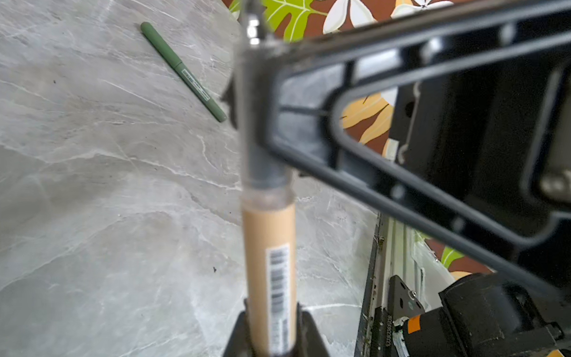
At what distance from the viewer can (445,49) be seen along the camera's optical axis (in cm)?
6.0

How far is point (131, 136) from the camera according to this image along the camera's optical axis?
0.892 ft

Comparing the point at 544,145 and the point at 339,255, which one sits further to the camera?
the point at 339,255

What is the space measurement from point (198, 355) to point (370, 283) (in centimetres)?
28.0

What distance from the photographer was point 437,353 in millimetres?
362

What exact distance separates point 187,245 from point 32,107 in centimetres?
14.8

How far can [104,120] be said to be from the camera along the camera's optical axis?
258 millimetres

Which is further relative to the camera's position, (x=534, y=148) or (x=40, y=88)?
(x=40, y=88)

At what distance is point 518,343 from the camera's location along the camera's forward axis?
1.022 ft

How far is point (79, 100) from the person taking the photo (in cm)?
25.1

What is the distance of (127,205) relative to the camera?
0.786 ft

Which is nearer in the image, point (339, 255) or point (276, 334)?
point (276, 334)

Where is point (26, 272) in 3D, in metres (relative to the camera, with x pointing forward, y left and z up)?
(0.176, 0.144, -0.048)

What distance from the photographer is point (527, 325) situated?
1.048 ft

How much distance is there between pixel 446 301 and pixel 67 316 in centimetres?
35.2

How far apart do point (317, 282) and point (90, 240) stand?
0.232 meters

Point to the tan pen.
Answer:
(269,244)

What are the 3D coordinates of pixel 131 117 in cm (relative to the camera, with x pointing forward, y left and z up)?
(28.2, 14.0, 5.3)
